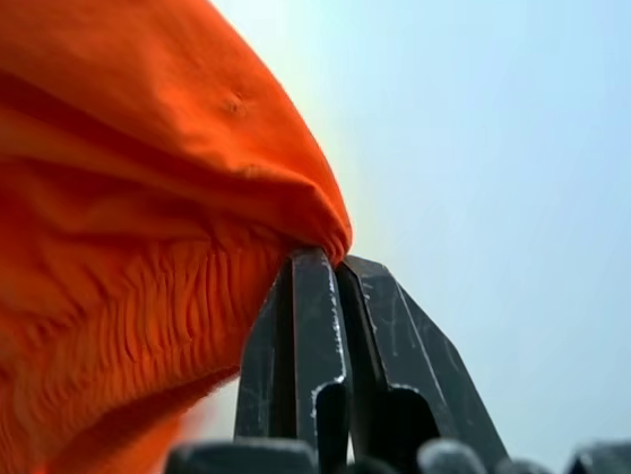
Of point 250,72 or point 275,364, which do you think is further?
point 250,72

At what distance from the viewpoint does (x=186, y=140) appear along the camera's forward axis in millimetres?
82

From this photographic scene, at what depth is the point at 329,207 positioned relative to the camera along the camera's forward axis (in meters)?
0.086

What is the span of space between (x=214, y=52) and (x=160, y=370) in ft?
0.232

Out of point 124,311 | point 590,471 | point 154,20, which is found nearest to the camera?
point 590,471

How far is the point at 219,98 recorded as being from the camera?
0.285 feet

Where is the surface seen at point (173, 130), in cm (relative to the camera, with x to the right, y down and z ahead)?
(-2.6, -2.0, 8.2)

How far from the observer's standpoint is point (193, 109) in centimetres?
8.4

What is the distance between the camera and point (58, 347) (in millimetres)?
118

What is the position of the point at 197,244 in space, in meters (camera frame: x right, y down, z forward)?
(-0.027, 0.002, 0.103)

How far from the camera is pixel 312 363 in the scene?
0.062 metres

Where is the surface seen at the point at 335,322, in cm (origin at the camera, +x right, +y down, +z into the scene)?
(0.3, 1.3, 6.8)

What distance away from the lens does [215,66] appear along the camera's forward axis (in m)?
0.085

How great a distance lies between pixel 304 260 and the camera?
0.259 feet

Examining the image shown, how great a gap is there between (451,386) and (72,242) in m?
0.100

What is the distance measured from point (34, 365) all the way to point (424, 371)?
0.113m

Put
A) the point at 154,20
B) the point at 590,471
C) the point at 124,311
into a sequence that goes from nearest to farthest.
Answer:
the point at 590,471 → the point at 154,20 → the point at 124,311

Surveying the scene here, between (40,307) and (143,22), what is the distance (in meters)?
0.085

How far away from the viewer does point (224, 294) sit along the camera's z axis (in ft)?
0.323

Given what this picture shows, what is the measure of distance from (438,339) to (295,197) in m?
0.037

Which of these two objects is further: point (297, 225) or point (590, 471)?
point (297, 225)

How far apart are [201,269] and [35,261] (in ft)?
0.186

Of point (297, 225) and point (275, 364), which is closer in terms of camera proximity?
point (275, 364)
